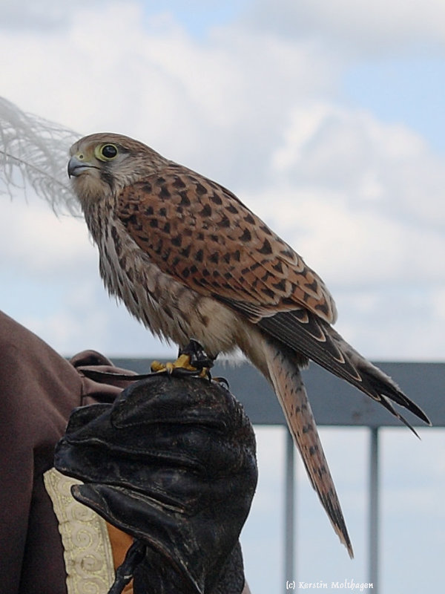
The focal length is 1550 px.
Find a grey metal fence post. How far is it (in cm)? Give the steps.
Pixel: (374, 508)
Endpoints: (373, 427), (376, 593)
Size in the image = √((376 - 373)² + (593 - 427)²) = 166 px
Real size ≈ 22.0 cm
Distance = focal length · real size / size in the image = 1550 · 22.0 / 166 = 205.4 cm
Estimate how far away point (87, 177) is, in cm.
137.6
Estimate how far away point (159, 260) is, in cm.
132.7
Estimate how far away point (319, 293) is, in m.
1.369
